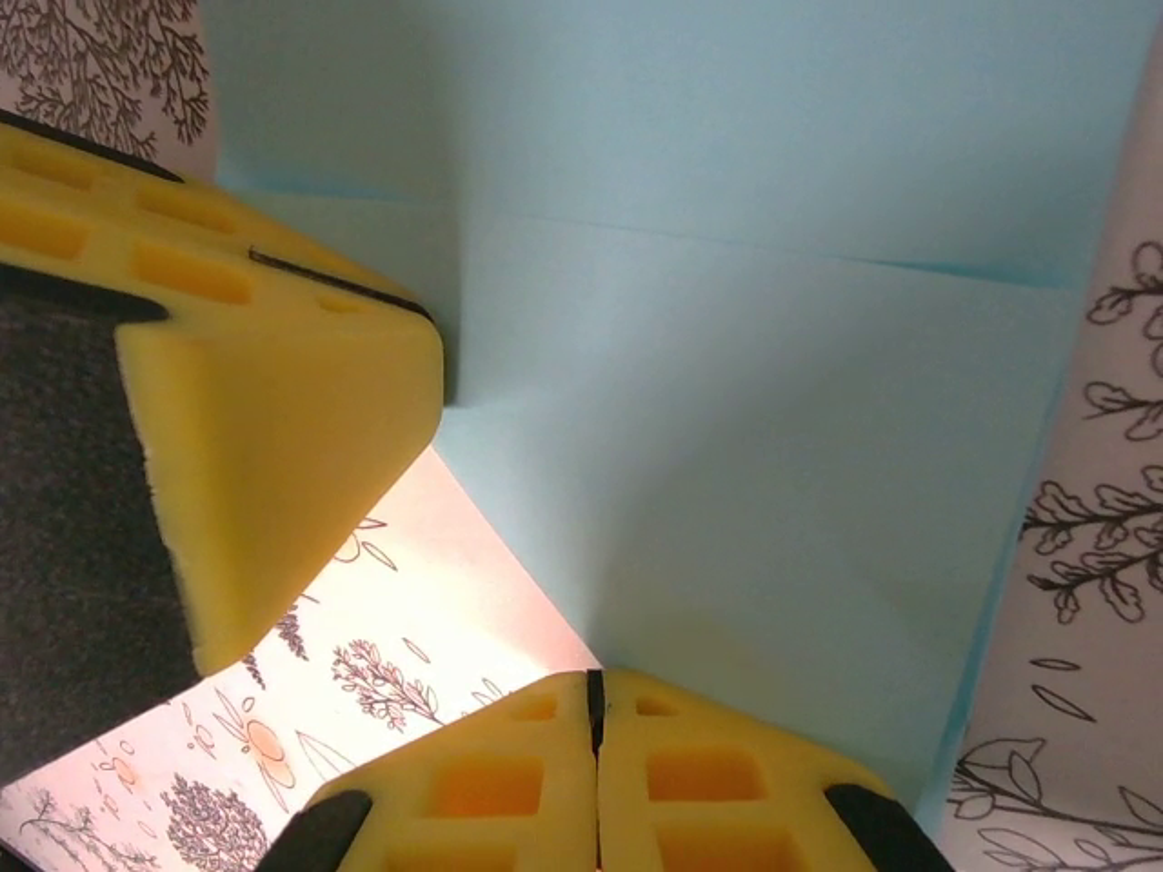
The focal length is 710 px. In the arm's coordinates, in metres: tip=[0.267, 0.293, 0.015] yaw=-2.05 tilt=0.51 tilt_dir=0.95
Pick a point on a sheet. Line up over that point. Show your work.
Sheet: pixel (764, 418)
Going straight down, the gripper lands at: (608, 688)
Error right in the image ≈ 0.019 m
Error up in the image ≈ 0.042 m
Image right, in the arm's axes = (cos(yaw), sin(yaw)) = (cos(-2.05), sin(-2.05)) = (-0.461, -0.887)
Image up, in the arm's axes = (-sin(yaw), cos(yaw)) = (0.887, -0.461)
Move = error right * image right + error up * image up = 0.019 * (-0.461, -0.887) + 0.042 * (0.887, -0.461) = (0.028, -0.036) m
Target = tip + move = (0.267, 0.293) + (0.028, -0.036) = (0.295, 0.257) m
Length of the move = sqrt(0.028^2 + (-0.036)^2) = 0.046 m
Lined up to begin with (within 0.02 m)? 0.046 >= 0.02, so no
